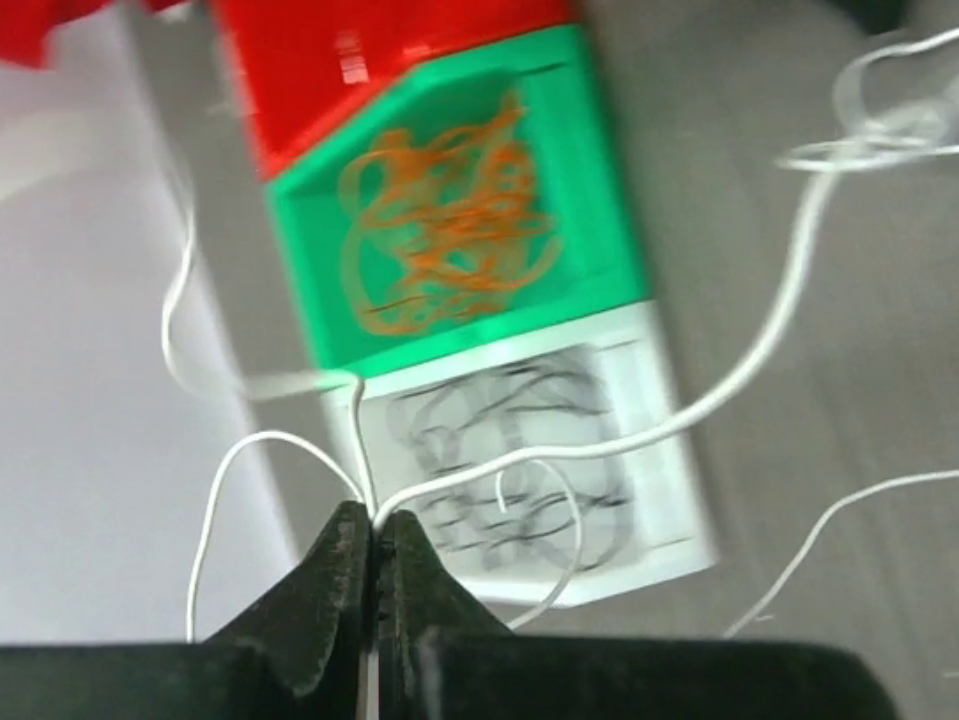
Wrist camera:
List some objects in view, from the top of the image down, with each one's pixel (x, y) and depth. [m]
green tray: [598, 268], 0.326 m
white tray: [604, 375], 0.333 m

